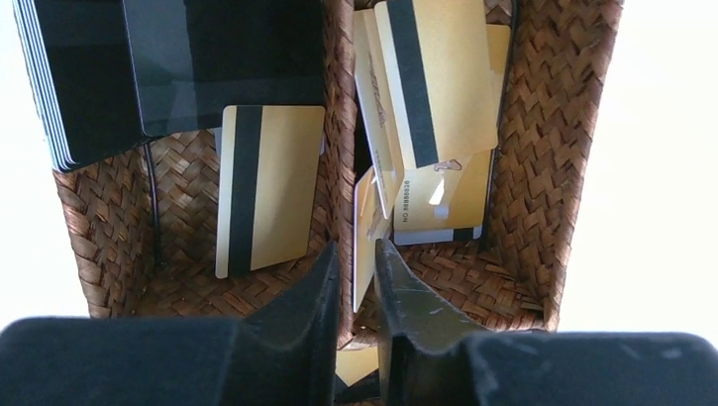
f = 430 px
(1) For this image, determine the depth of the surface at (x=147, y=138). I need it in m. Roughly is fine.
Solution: about 0.16 meters
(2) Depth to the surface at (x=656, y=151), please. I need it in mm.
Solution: about 261 millimeters
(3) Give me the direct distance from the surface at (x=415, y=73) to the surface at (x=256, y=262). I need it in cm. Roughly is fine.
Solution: about 13 centimeters
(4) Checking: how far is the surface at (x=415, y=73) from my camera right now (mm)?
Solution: about 214 millimeters
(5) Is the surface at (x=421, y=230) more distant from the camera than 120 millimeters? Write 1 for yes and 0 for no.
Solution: 1
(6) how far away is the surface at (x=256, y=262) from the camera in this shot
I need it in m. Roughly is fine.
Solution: about 0.22 meters
